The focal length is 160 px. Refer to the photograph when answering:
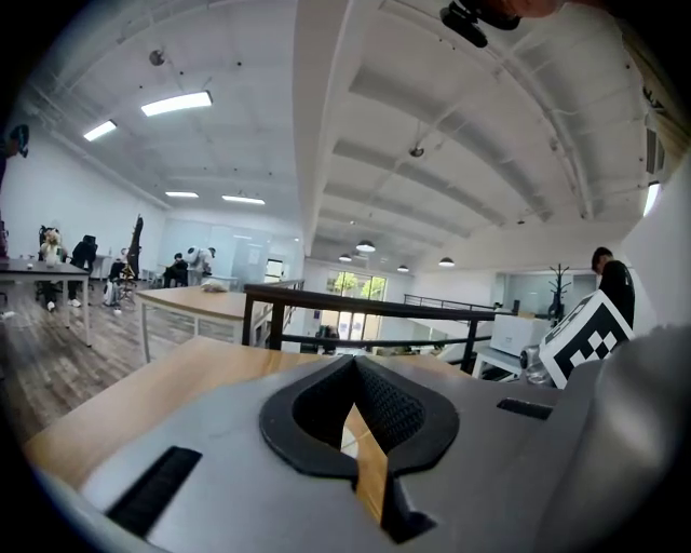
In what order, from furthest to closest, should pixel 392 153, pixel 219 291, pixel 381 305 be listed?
1. pixel 392 153
2. pixel 219 291
3. pixel 381 305

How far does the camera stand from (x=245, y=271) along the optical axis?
4.69m

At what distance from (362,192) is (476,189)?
3.10 meters

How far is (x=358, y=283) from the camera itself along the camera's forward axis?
6726mm

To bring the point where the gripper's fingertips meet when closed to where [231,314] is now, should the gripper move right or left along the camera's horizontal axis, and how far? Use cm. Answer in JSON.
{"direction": "left", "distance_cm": 79.3}

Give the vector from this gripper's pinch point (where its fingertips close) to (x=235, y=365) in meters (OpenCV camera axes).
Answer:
(-0.395, 0.259, 0.348)

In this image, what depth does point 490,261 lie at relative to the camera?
4539mm

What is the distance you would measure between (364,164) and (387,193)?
1.23 m

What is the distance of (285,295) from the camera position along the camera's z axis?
0.75 meters

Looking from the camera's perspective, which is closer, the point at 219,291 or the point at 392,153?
the point at 219,291

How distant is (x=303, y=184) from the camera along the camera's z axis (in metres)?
1.80

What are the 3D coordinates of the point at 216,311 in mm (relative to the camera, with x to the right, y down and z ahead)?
(-906, 248, 934)

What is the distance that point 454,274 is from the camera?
5.75 metres

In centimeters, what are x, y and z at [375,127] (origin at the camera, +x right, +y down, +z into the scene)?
(48.3, -259.8, 225.4)

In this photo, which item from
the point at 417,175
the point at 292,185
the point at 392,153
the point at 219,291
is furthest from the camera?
the point at 292,185

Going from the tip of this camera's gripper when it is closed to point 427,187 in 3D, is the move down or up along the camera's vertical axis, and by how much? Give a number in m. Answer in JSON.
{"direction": "up", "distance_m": 2.183}

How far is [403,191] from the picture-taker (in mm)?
3965

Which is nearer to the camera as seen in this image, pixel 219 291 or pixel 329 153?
pixel 219 291

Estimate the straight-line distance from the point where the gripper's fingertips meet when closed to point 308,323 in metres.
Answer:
7.51

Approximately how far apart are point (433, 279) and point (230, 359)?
7.12 meters

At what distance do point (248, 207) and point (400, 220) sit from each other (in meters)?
5.24

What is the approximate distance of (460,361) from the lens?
112.7cm

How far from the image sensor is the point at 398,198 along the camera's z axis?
4.34m

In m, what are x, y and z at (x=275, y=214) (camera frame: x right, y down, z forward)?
(-2.472, -2.120, 5.152)

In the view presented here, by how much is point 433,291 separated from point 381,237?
3094mm

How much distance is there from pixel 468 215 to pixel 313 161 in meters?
5.13

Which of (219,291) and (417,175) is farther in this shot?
(417,175)
